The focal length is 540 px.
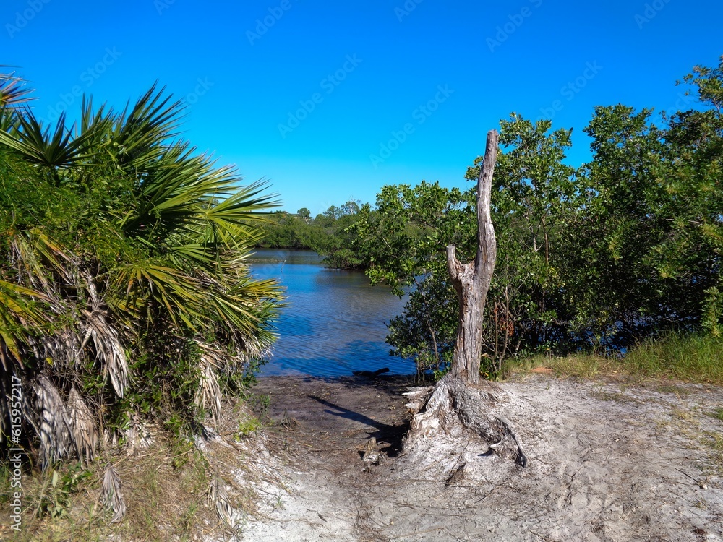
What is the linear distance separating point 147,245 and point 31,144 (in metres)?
1.30

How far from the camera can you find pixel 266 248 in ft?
220

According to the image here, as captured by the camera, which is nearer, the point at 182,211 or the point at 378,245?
the point at 182,211

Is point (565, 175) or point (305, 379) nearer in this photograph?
point (565, 175)

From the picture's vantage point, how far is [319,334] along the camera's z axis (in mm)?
18781

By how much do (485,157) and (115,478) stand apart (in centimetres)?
575

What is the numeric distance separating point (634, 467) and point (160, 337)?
4.94m

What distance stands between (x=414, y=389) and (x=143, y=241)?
4.90 m

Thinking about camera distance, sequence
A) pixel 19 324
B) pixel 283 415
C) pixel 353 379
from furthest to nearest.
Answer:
pixel 353 379 > pixel 283 415 > pixel 19 324

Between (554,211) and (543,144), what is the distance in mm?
1299

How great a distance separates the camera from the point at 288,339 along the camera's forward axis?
18.0 metres

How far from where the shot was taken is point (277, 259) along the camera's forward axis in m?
47.9

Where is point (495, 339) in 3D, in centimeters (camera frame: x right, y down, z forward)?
(254, 130, 1024)

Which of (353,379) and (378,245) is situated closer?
(378,245)

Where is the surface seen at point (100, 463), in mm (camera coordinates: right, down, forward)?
(-2271, 1679, 4707)

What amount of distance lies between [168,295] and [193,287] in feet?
1.28

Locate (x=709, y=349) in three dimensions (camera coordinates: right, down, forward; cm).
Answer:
(517, 116, 802)

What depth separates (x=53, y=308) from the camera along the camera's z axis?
4.39 metres

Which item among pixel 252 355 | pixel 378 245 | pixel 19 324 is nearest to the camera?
pixel 19 324

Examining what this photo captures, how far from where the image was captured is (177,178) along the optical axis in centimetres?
536

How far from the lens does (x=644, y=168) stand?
399 inches

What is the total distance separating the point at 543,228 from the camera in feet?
33.7

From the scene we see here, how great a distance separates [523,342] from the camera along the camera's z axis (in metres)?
11.2
